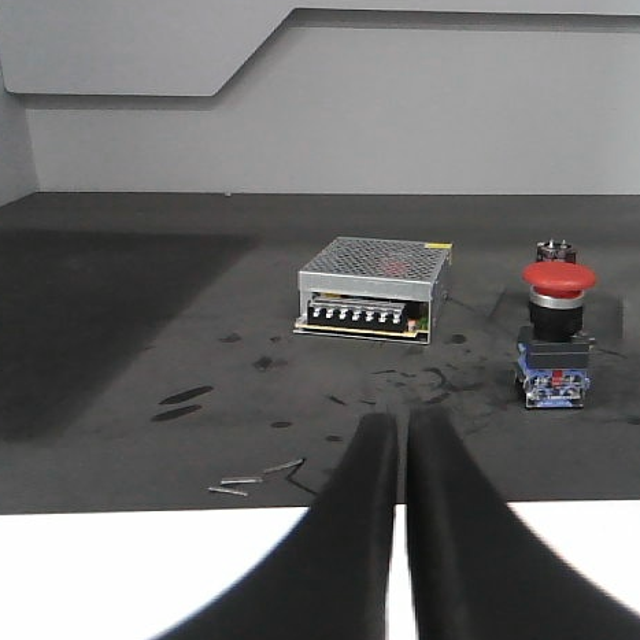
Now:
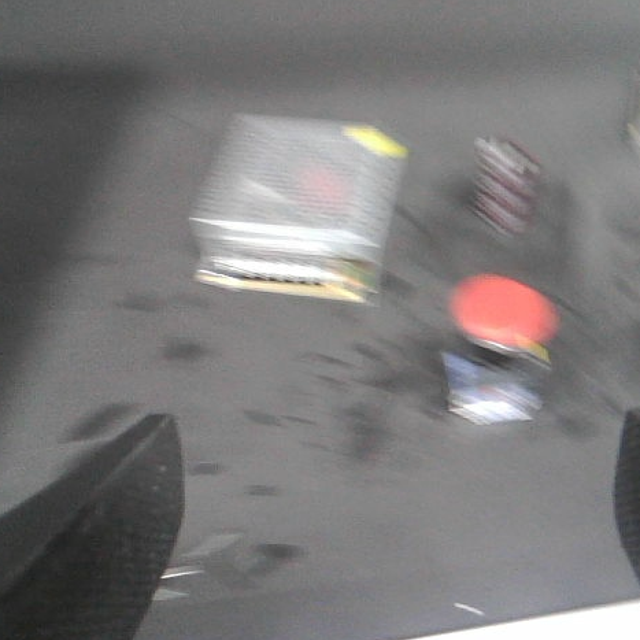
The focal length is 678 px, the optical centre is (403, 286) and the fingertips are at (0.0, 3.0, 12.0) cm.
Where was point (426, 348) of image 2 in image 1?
[491, 372]
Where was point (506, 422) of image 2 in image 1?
[572, 413]
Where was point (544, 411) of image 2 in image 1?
[609, 409]
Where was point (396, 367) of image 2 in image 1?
[463, 381]
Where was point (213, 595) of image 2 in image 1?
[269, 495]
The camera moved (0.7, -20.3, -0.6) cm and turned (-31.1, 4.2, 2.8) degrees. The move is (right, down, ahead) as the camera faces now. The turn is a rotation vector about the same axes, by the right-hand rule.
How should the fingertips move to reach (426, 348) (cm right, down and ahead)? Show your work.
In image 1: (491, 372)
Lens distortion: small
Corrected for the turn = (491, 372) rotated by (31.1, -4.2, -2.8) degrees = (440, -17)
Parallax in y = -17 - 348 = -365 px
Pixels from centre = -17 - 286 = -303 px
Depth = (focal length · move down - pixels from centre · move ahead) / parallax = (678 · (-20.3) - (-303) · (-0.6)) / (-365) = (-13763.4 - 181.8) / (-365) = -13945.2 / (-365) = 38.2 cm
Right of the camera = (x - centre x) · depth / focal length = (426 - 403) · 38.2 / 678 = 1.3 cm
Down from the camera = (y - centre y) · depth / focal length = (348 - 286) · 38.2 / 678 = 3.5 cm
From the fingertips = (right, down, depth) - fingertips = (1.3, 3.5, 38.2) - (0.0, 3.0, 12.0) = (1.3, 0.5, 26.2) cm
Would closing now pinch that exact spot? no
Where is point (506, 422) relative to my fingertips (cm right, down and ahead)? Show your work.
In image 1: (572, 413)
Lens distortion: small
Corrected for the turn = (572, 413) rotated by (31.1, -4.2, -2.8) degrees = (523, 26)
Parallax in y = 26 - 422 = -396 px
Pixels from centre = 26 - 286 = -260 px
Depth = (focal length · move down - pixels from centre · move ahead) / parallax = (678 · (-20.3) - (-260) · (-0.6)) / (-396) = (-13763.4 - 156) / (-396) = -13919.4 / (-396) = 35.1 cm
Right of the camera = (x - centre x) · depth / focal length = (506 - 403) · 35.1 / 678 = 5.3 cm
Down from the camera = (y - centre y) · depth / focal length = (422 - 286) · 35.1 / 678 = 7.0 cm
From the fingertips = (right, down, depth) - fingertips = (5.3, 7.0, 35.1) - (0.0, 3.0, 12.0) = (5.3, 4.0, 23.1) cm
Would closing now pinch that exact spot? no
